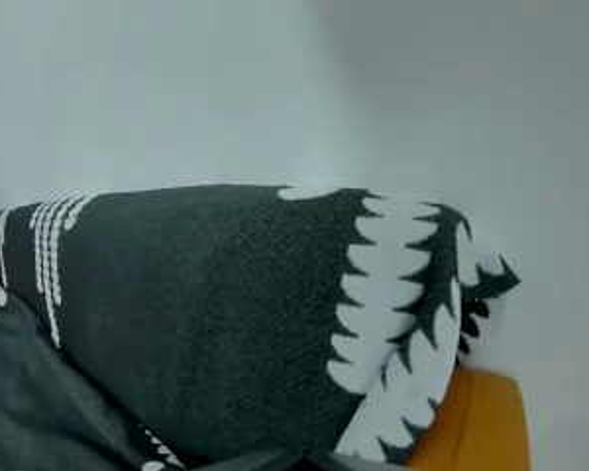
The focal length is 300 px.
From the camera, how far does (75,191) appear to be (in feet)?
1.49

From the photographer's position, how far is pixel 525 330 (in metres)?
0.16

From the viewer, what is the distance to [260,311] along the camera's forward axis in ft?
0.59

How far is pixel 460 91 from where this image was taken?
0.540 feet

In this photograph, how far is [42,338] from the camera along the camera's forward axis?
465 millimetres

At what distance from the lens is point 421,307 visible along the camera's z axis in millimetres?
136

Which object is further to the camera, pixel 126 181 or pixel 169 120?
pixel 126 181

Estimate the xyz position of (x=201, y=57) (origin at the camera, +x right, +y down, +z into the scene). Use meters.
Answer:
(-0.086, -0.168, 0.265)

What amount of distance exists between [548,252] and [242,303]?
19.8 cm

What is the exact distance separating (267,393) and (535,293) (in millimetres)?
187

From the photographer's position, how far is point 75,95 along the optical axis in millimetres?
414

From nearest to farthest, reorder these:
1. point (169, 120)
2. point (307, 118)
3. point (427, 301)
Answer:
point (427, 301), point (307, 118), point (169, 120)

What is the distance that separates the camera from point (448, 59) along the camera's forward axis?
0.538 feet

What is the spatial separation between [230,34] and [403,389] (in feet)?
0.97

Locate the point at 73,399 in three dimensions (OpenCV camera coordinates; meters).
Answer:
(-0.338, 0.227, 0.343)

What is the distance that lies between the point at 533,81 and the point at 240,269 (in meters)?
0.21

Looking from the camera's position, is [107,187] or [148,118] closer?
[148,118]

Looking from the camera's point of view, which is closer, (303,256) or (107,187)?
(303,256)

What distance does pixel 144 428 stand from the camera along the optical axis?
27.6cm

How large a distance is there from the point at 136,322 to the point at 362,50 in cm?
29.8

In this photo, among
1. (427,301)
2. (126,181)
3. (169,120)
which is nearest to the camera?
(427,301)

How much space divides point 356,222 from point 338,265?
0.087ft

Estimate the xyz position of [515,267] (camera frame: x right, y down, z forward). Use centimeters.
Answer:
(14.0, 1.5, 16.2)
